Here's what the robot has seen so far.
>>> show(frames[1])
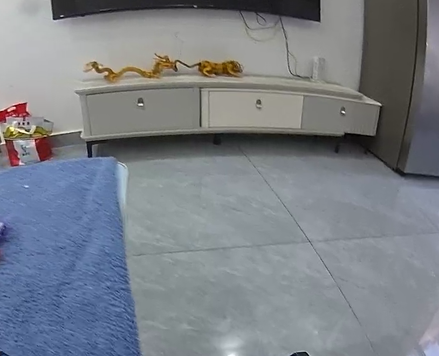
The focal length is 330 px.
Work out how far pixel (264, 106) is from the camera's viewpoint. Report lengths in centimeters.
~185 centimetres
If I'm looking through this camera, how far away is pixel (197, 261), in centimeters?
~102 centimetres
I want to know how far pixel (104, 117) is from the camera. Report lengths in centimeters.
~166 centimetres
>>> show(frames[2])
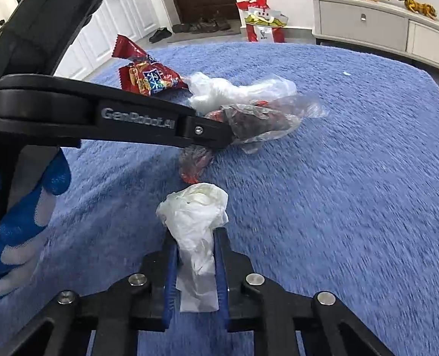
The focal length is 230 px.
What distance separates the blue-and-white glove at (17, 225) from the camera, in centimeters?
~7 centimetres
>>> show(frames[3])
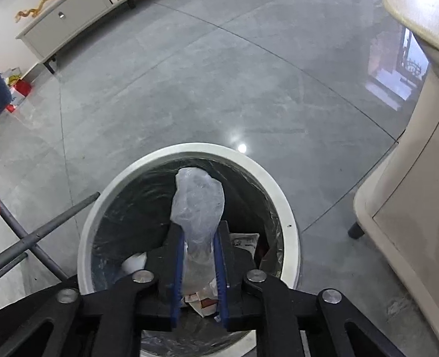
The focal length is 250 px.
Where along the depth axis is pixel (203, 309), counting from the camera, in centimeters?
~31 centimetres
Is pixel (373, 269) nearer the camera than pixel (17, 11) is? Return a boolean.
true
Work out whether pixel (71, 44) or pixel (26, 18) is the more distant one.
pixel (71, 44)
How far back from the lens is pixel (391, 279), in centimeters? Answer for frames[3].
~35 centimetres
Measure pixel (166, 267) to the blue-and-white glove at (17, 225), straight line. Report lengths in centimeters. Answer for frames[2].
~7 centimetres
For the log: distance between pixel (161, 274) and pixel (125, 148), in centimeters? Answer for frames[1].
~111 centimetres
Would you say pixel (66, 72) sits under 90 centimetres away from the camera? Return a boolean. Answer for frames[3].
false
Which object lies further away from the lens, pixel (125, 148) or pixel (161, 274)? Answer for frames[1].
pixel (125, 148)
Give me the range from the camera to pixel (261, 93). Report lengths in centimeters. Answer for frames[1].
~180 centimetres
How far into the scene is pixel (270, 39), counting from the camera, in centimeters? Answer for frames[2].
~141 centimetres
